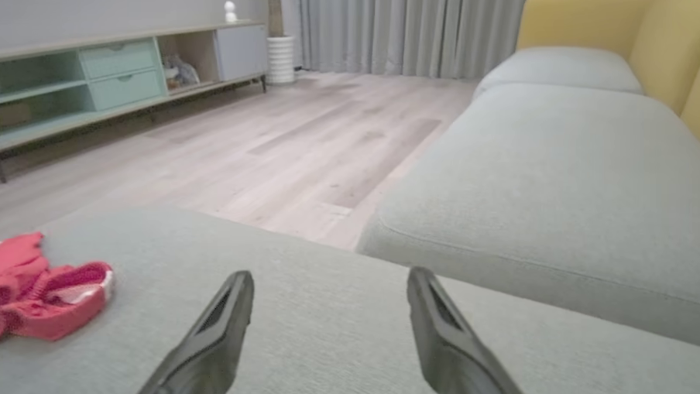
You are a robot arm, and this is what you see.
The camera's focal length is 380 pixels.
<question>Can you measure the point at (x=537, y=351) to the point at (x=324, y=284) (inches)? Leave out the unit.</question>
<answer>7.5</answer>
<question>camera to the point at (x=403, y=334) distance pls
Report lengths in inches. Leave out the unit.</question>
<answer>11.9</answer>
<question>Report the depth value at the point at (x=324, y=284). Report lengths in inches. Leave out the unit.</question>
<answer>14.5</answer>
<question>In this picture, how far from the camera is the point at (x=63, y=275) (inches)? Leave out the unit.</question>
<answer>13.2</answer>
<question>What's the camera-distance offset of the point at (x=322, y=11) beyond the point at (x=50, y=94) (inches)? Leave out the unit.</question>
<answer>72.2</answer>
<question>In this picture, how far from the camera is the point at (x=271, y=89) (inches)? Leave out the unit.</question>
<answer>126.6</answer>
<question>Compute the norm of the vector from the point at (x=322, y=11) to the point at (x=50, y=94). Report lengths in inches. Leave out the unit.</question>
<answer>99.1</answer>
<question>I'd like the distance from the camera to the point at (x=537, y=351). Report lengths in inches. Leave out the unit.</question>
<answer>11.5</answer>
